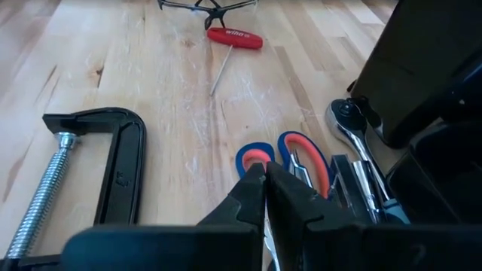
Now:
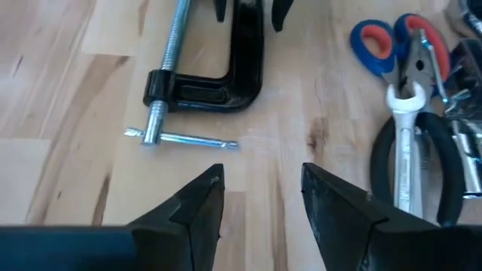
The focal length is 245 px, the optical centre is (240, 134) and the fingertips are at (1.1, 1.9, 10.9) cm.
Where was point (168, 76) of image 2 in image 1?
[16, 263]
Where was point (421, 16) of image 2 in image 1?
[299, 133]
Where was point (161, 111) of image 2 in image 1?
out of view
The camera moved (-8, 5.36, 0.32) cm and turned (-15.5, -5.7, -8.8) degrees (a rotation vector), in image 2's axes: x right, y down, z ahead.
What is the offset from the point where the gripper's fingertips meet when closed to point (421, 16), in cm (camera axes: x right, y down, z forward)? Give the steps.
Match in image 1: (299, 133)
Lens distortion: small
With the camera's turn undone = (299, 133) rotated by (15.5, 5.7, 8.8) degrees = (333, 76)
Shift in x = 333 - 421 = -88 px
Pixels from centre = 333 - 240 = 93 px
Depth = (focal length * move right - pixels from centre * move ahead) / shift = (245 * (-8) - 93 * 0.32) / (-88) = (-1960 - 29.76) / (-88) = -1989.76 / (-88) = 22.6 cm
Right of the camera: about 16.9 cm
Down from the camera: about -11.0 cm
From the fingertips = (right, down, depth) - fingertips = (16.9, -11.0, 22.6) - (1.1, 1.9, 10.9) = (15.8, -12.9, 11.7) cm
Would closing now pinch that exact spot? no
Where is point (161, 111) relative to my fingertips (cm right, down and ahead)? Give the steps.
Match in image 1: out of view, so can't triangulate
Depth by eye: about 16.2 cm
Right of the camera = (x - centre x) * depth / focal length = (161 - 240) * 16.2 / 245 = -5.2 cm
Down from the camera = (y - centre y) * depth / focal length = (111 - 134) * 16.2 / 245 = -1.5 cm
From the fingertips = (right, down, depth) - fingertips = (-5.2, -1.5, 16.2) - (1.1, 1.9, 10.9) = (-6.3, -3.4, 5.3) cm
Would closing now pinch that exact spot? no
